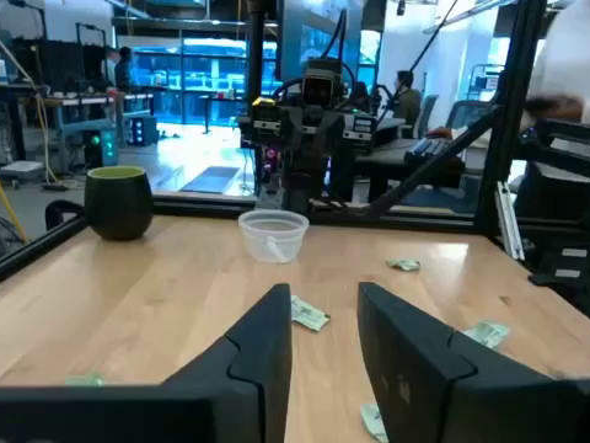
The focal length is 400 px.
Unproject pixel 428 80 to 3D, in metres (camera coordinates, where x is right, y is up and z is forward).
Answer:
(1.676, 1.776, 5.065)

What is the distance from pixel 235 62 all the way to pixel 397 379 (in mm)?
5247

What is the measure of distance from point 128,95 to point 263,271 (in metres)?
5.020

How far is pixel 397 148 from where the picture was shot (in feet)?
4.478

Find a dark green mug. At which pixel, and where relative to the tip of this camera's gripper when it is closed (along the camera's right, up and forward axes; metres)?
(118,201), offset (-0.271, 0.050, 0.475)

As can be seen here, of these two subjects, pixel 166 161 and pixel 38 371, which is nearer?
pixel 38 371

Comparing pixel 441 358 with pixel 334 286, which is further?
pixel 334 286

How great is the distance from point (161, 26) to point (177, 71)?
0.591 meters

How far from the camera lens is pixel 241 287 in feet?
1.647

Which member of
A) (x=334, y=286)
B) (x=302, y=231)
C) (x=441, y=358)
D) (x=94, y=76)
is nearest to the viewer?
(x=441, y=358)

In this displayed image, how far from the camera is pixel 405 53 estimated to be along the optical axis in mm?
4965

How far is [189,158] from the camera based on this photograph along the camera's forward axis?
16.788ft

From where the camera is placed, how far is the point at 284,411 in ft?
0.274

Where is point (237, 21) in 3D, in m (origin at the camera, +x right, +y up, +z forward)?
(-0.710, 2.460, 4.884)

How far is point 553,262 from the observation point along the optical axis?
76.6 cm

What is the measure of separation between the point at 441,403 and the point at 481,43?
5481 mm

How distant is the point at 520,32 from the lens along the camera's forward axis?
66.2cm

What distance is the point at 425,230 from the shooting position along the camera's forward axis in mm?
766
